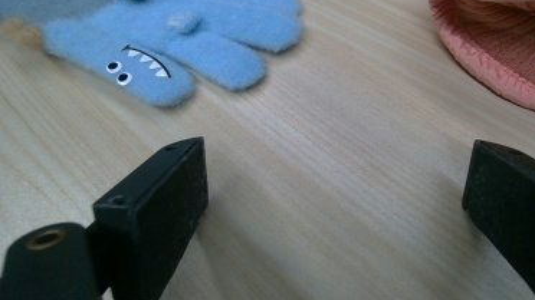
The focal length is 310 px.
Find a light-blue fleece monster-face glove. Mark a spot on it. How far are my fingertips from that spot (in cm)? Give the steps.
Where the fingertips would meet: at (329, 148), depth ~ 11.2 cm
Light-blue fleece monster-face glove: at (184, 15), depth ~ 12.9 cm
Forward = object depth - fingertip depth = 12.9 - 11.2 = 1.7 cm
Right of the fingertips ~ -5.8 cm
Down from the fingertips ~ -5.4 cm
Total distance = sqrt(forward**2 + right**2 + down**2) = sqrt(1.7**2 + (-5.8)**2 + (-5.4)**2) = 8.1 cm
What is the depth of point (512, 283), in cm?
9.0
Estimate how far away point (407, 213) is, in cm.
10.0
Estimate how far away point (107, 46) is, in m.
0.122
